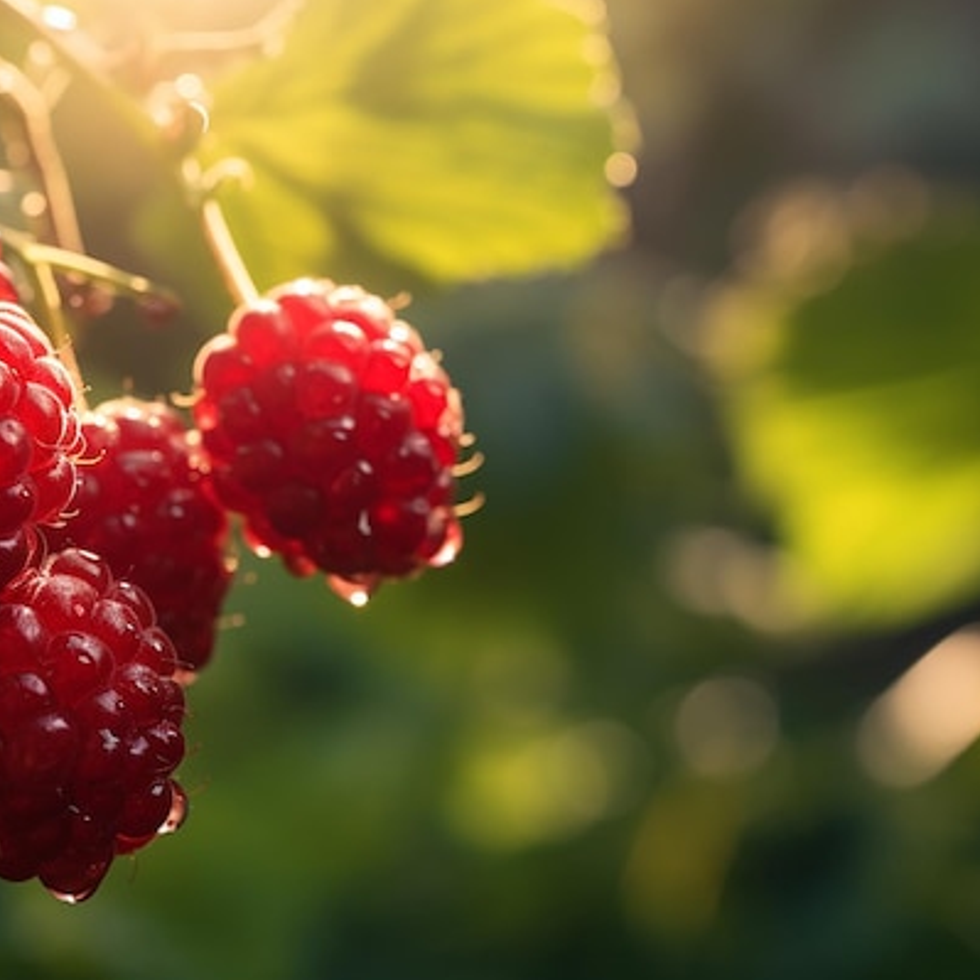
Operator: how far away is the raspberry located at (50, 723) from the camera in this shot
Tell me briefly.
Robot: Estimated at 21.7 cm.
Operator: Find the depth of point (6, 657). Tell me briefly.
Robot: Roughly 21.7 cm from the viewpoint.
Operator: Is it the case that point (369, 168) lies farther from the camera than point (87, 742)?
Robot: Yep.
